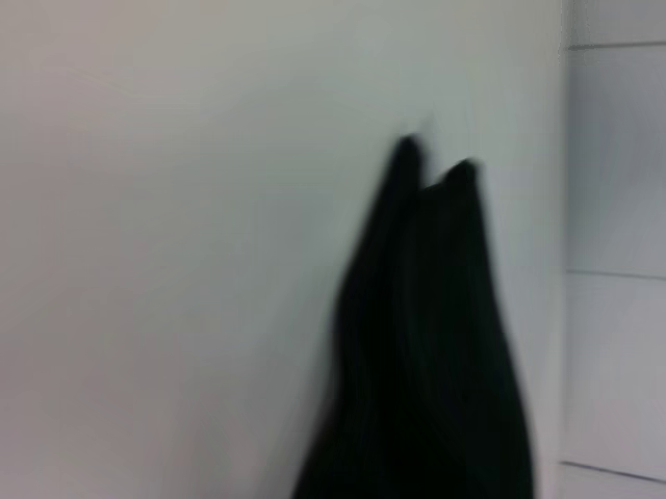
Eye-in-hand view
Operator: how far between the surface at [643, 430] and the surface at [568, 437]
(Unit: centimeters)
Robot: Close to 12.5 cm.
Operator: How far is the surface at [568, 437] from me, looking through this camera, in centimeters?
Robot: Depth: 114.6 cm.
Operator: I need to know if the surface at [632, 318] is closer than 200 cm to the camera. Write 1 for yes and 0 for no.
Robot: 1
